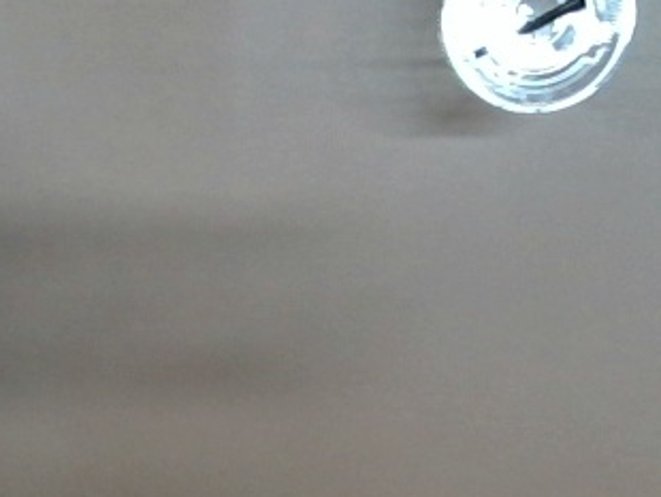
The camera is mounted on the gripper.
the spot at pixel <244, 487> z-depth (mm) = 651
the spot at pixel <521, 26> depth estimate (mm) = 465
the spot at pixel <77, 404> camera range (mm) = 646
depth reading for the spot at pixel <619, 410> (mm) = 623
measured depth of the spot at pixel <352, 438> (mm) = 639
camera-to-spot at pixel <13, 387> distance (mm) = 647
